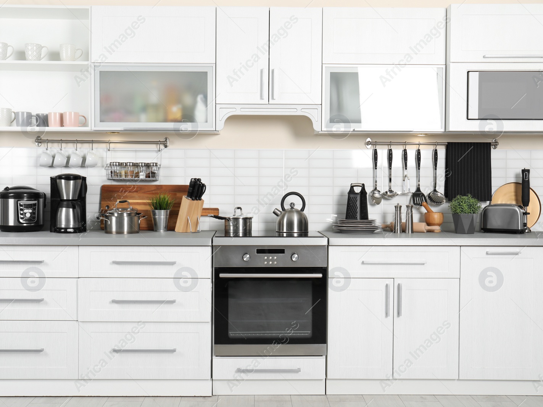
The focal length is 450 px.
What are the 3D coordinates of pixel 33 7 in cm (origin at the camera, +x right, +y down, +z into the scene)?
(-151, -125, 282)

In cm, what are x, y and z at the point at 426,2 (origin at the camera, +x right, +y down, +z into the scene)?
(108, -140, 314)

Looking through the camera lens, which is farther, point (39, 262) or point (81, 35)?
point (81, 35)

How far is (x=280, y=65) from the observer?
2752 mm

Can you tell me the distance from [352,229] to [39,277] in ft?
6.05

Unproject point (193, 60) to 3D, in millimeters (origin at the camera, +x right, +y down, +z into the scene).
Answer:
(-477, -879, 2739)

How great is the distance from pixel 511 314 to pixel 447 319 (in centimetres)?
37

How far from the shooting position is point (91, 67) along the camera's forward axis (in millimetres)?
2717

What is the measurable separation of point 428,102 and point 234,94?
47.3 inches

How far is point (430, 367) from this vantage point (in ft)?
8.49

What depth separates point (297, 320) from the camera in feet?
8.34

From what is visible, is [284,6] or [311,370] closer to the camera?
[311,370]

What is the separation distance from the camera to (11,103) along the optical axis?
3.03 m

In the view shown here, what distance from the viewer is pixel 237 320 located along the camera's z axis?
99.4 inches

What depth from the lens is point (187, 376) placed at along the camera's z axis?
2.52 meters

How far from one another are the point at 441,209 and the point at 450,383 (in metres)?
1.14

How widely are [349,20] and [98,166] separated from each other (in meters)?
1.91

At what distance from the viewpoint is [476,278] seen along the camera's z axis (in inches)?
102

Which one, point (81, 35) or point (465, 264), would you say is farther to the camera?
point (81, 35)

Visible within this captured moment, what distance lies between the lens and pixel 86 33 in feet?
9.96

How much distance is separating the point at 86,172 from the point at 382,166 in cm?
205
